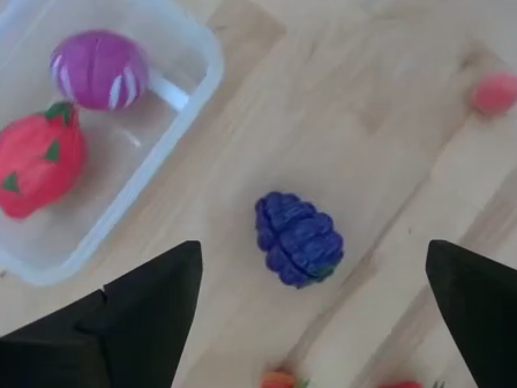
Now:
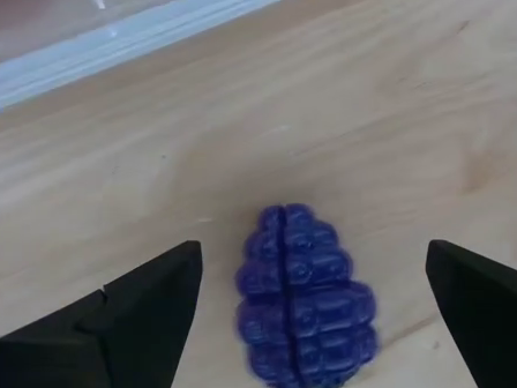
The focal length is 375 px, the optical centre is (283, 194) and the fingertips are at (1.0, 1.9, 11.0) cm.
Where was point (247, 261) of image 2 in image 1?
[258, 233]
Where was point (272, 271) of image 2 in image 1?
[267, 230]
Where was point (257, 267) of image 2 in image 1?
[262, 232]
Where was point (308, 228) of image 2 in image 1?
[278, 201]
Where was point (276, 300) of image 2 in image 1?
[274, 242]
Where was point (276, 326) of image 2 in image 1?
[280, 253]
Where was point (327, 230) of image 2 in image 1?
[290, 197]
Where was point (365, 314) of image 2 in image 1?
[325, 227]
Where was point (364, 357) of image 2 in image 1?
[333, 248]
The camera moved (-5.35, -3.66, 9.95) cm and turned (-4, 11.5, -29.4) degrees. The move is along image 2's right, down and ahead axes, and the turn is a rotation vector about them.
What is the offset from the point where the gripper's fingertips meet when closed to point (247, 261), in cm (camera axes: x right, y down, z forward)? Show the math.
Match in image 1: (258, 233)
Lens distortion: small
Corrected for the turn = (258, 233) rotated by (4, -11.5, 29.4) degrees = (174, 171)
Disparity in y = 171 − 261 = -90 px
Pixels from centre = 171 − 194 = -23 px
Depth = (focal length × move down − pixels from centre × move ahead) / disparity = (375 × (-3.66) − (-23) × 9.95) / (-90) = (-1372.5 − (-228.85)) / (-90) = -1143.65 / (-90) = 12.7 cm
Right of the camera = (x − centre x) × depth / focal length = (247 − 283) × 12.7 / 375 = -1.2 cm
Down from the camera = (y − centre y) × depth / focal length = (261 − 194) × 12.7 / 375 = 2.3 cm
From the fingertips = (right, down, depth) − fingertips = (-1.2, 2.3, 12.7) − (1.0, 1.9, 11.0) = (-2.2, 0.4, 1.7) cm
Between the fingers? no
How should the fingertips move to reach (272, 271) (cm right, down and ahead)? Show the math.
Match in image 1: (267, 230)
Lens distortion: small
Corrected for the turn = (267, 230) rotated by (4, -11.5, 29.4) degrees = (184, 173)
Disparity in y = 173 − 271 = -98 px
Pixels from centre = 173 − 194 = -21 px
Depth = (focal length × move down − pixels from centre × move ahead) / disparity = (375 × (-3.66) − (-21) × 9.95) / (-98) = (-1372.5 − (-208.95)) / (-98) = -1163.55 / (-98) = 11.9 cm
Right of the camera = (x − centre x) × depth / focal length = (272 − 283) × 11.9 / 375 = -0.3 cm
Down from the camera = (y − centre y) × depth / focal length = (271 − 194) × 11.9 / 375 = 2.4 cm
From the fingertips = (right, down, depth) − fingertips = (-0.3, 2.4, 11.9) − (1.0, 1.9, 11.0) = (-1.3, 0.5, 0.9) cm
Between the fingers? maybe
